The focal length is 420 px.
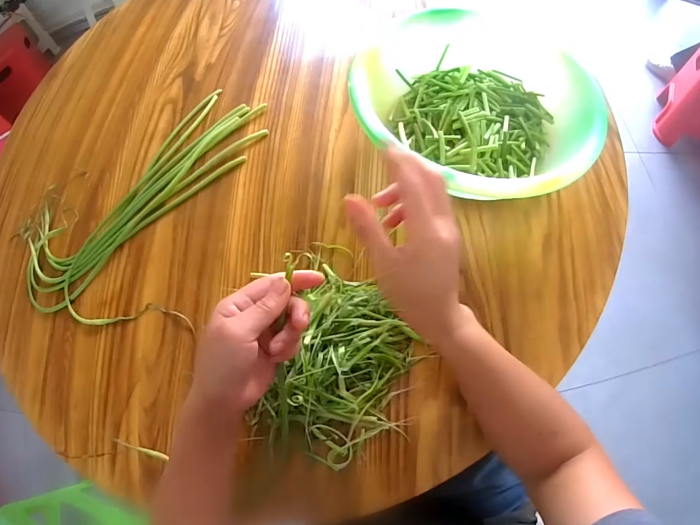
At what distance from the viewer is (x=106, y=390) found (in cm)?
39.7

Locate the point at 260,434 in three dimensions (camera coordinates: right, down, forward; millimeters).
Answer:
(-92, 168, 378)

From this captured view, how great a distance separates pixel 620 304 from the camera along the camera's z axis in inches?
43.74

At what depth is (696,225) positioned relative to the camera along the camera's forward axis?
114.3cm

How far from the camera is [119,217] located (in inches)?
18.87

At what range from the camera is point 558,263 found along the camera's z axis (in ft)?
1.375

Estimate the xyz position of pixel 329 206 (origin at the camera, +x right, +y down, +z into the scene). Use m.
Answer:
(-0.023, -0.062, 0.460)

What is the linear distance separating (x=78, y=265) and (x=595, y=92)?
0.670m

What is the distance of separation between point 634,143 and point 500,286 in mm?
1352

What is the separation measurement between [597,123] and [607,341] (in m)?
0.965

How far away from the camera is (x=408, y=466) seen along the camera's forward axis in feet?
1.178

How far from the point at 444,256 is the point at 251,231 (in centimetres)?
24.7

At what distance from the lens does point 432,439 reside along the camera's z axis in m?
0.366

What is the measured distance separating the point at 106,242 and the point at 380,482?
42.4 cm

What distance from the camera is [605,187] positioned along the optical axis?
45.0 cm

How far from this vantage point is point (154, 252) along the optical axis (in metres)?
0.461

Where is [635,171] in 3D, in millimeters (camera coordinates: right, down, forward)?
(1047, -336, 1243)
